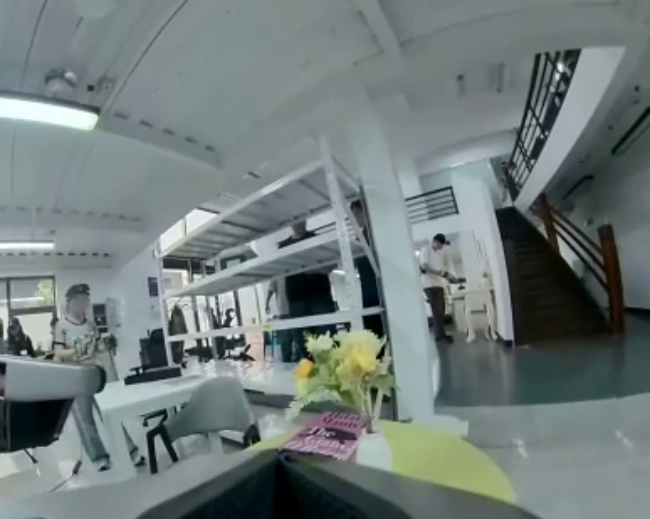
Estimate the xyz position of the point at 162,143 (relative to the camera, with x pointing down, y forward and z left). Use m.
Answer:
(-1.155, 2.030, 1.435)

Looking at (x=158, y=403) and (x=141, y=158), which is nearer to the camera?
(x=158, y=403)

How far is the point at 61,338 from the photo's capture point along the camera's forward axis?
47.14 inches

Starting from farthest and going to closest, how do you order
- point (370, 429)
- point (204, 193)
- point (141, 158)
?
1. point (204, 193)
2. point (141, 158)
3. point (370, 429)

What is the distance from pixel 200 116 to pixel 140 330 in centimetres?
476.7

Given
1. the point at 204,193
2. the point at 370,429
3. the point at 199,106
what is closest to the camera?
the point at 370,429

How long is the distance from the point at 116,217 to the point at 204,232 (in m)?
2.44

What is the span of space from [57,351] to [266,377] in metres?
1.65

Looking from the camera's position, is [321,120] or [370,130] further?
[321,120]

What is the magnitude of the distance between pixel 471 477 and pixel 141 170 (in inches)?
136.23

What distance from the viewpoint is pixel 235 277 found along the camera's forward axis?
1907 mm

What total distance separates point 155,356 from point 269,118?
9.679ft

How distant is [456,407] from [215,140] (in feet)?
10.31

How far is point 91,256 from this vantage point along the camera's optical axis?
13.136 ft

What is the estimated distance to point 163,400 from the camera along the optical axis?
3.085 feet

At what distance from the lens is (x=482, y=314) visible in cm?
358.1

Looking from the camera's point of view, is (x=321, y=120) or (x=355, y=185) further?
(x=321, y=120)

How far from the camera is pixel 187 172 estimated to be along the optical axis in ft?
9.06

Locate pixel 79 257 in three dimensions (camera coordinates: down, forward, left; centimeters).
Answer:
(-32.8, 377.3, 492.5)

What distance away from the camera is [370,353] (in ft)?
1.38

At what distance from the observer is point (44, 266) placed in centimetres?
313.9

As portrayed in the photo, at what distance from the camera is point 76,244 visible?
10.977 ft

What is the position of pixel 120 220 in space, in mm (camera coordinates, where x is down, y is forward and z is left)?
(-755, 3153, 3053)
